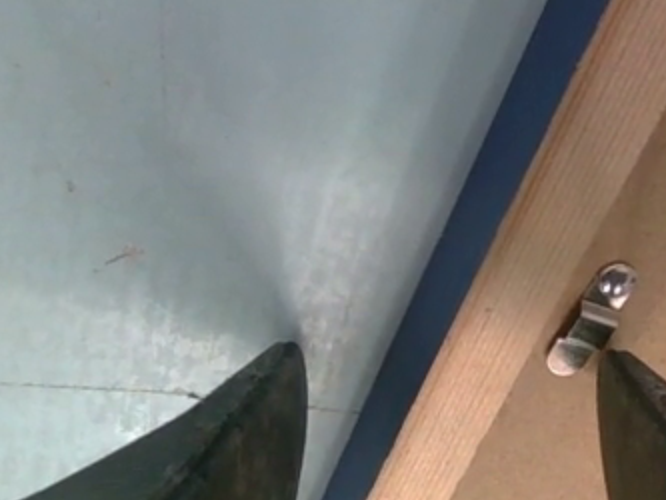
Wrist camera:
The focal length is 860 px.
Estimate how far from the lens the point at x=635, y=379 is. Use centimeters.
11.3 cm
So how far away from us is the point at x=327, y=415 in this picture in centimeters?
16.2 cm
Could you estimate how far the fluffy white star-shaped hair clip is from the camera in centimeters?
no fluffy white star-shaped hair clip in this image
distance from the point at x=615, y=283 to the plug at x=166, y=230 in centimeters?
not visible
